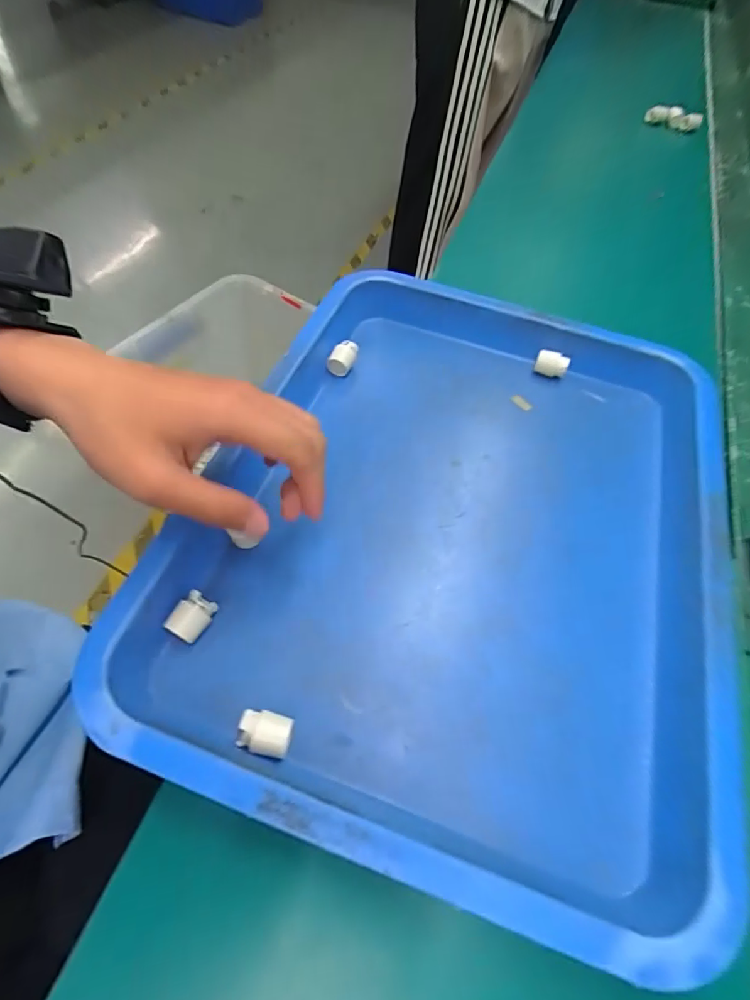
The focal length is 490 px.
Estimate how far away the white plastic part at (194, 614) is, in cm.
29.7
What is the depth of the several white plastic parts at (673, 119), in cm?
78.6
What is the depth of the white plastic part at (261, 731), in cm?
26.4
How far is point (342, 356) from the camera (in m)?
0.420
